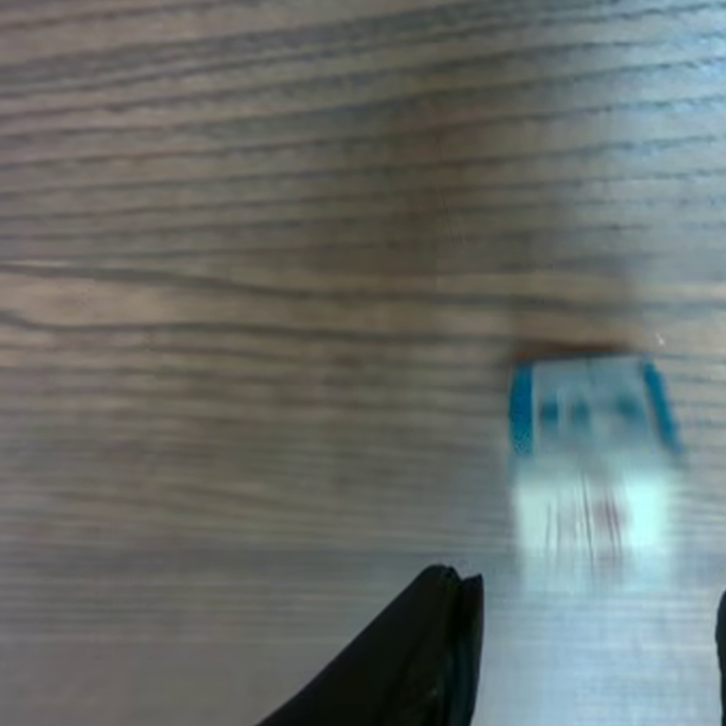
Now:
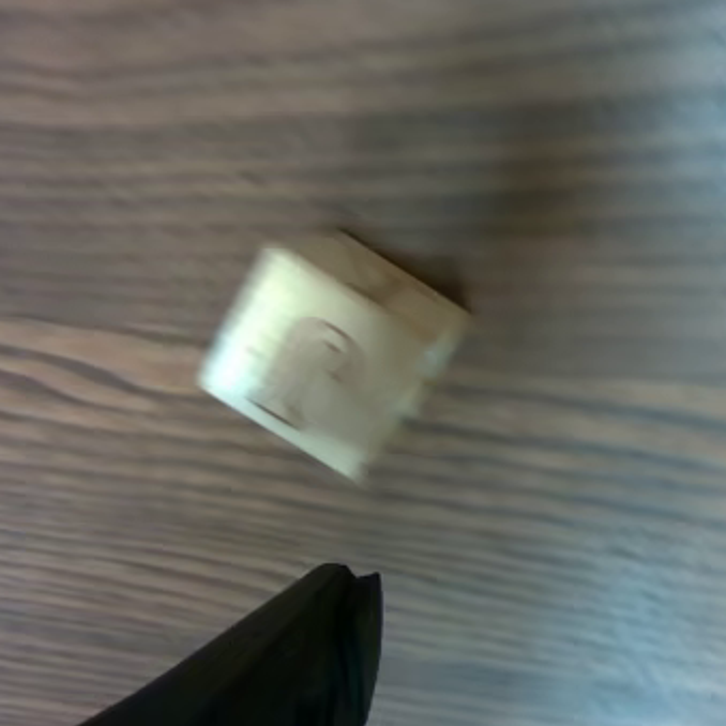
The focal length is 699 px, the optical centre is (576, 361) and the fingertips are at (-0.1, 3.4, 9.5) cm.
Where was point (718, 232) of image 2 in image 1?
[572, 127]
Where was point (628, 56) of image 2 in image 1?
out of view
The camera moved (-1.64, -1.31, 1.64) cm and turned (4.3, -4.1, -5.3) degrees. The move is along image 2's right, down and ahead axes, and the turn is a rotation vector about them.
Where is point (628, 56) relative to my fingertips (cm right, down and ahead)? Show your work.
In image 1: out of view, so can't triangulate
Depth ≈ 12.9 cm
Right of the camera = (x - centre x) × depth / focal length = (628 - 576) × 12.9 / 699 = 1.0 cm
Down from the camera = (y - centre y) × depth / focal length = (56 - 361) × 12.9 / 699 = -5.6 cm
Offset = (right, down, depth) - fingertips = (1.0, -5.6, 12.9) - (-0.1, 3.4, 9.5) = (1.1, -9.0, 3.4) cm
If I closed now, would that point be between the fingertips? no
